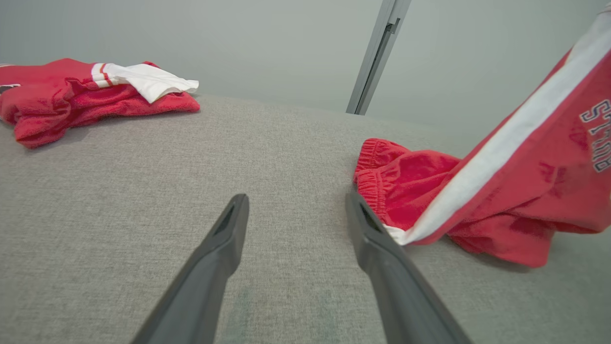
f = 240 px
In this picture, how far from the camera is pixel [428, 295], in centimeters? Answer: 6.0 centimeters.
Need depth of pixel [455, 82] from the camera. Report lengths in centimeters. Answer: 71.3 centimeters.
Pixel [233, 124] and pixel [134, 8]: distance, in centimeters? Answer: 46.9 centimeters.
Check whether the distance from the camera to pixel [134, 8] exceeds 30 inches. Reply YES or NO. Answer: NO.
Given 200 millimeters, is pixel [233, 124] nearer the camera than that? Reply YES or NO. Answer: NO.
